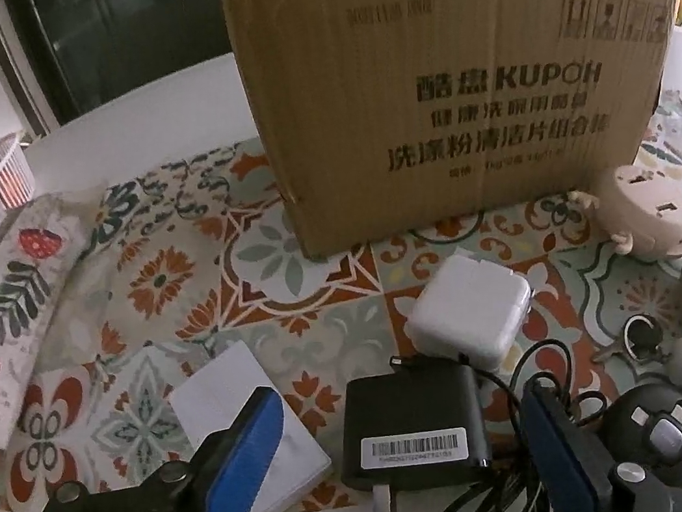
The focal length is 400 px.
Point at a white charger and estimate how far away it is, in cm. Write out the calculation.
Pixel: (469, 313)
Opposite edges: (421, 292), (519, 333)
Apparent size = sqrt((519 - 421)^2 + (333 - 292)^2) = 106 px
Actual size: about 4.5 cm
Depth = focal length * actual size / apparent size = 400 * 4.5 / 106 = 17.0 cm
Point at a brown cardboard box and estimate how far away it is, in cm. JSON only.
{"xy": [450, 88], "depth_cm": 15.9}
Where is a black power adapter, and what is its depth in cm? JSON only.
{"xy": [414, 433], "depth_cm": 13.4}
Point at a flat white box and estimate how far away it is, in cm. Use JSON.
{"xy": [294, 463], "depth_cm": 14.4}
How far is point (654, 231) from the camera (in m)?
0.179
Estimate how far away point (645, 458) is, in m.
0.123
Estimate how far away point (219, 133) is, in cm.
32.9
